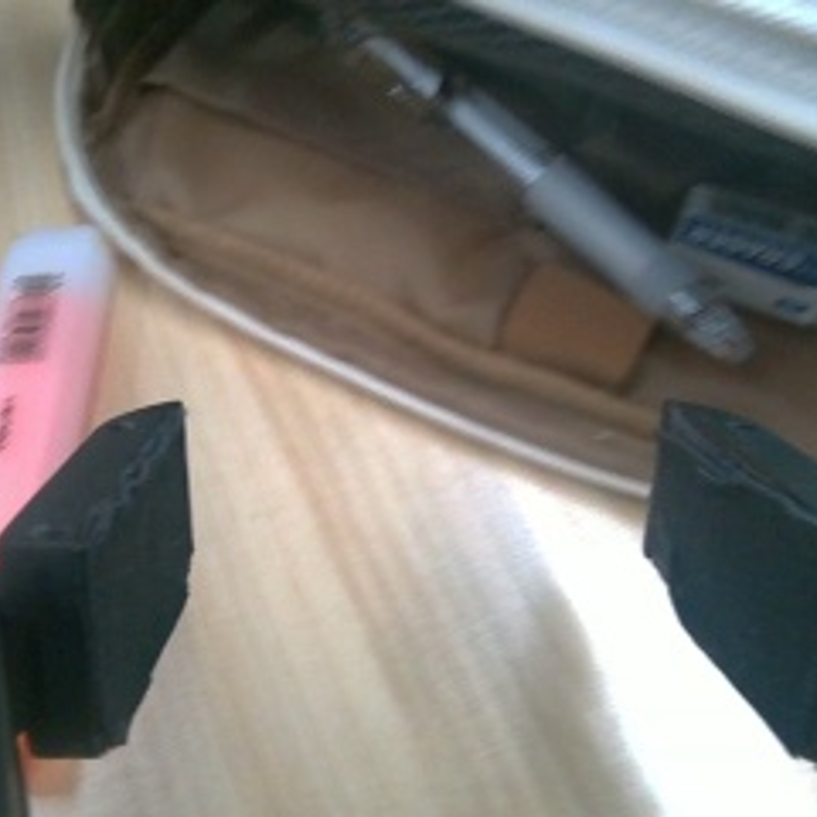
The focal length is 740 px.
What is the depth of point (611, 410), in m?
0.142
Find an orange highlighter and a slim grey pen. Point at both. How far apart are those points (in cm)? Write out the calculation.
Orange highlighter: at (28, 399), depth: about 15.1 cm
Slim grey pen: at (580, 212), depth: about 15.2 cm
Offset in the image plane: about 12.0 cm
Depth offset = 15.2 - 15.1 = 0.1 cm
Distance = sqrt(offset in the image plane^2 + depth offset^2) = sqrt(12.0^2 + 0.1^2) = 12.0 cm
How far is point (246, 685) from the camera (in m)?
0.135
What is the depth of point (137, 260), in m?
0.167
